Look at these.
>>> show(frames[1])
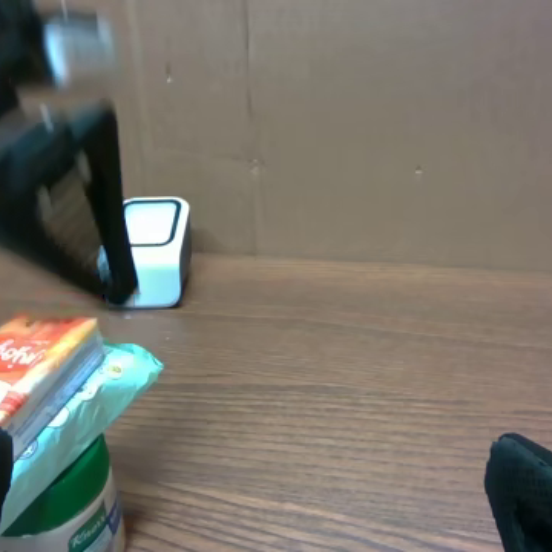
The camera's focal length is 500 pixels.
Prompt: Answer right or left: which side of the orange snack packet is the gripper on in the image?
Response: Right

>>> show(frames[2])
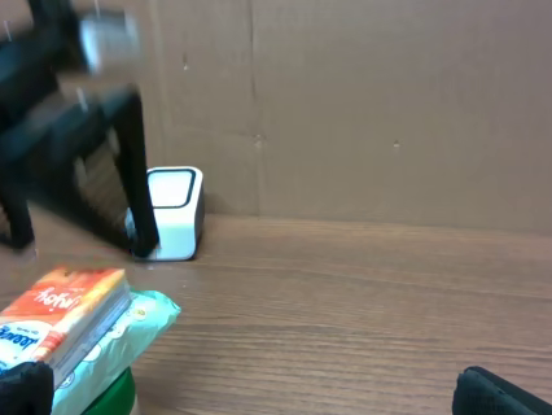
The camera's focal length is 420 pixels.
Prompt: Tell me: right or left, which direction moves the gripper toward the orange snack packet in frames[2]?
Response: Left

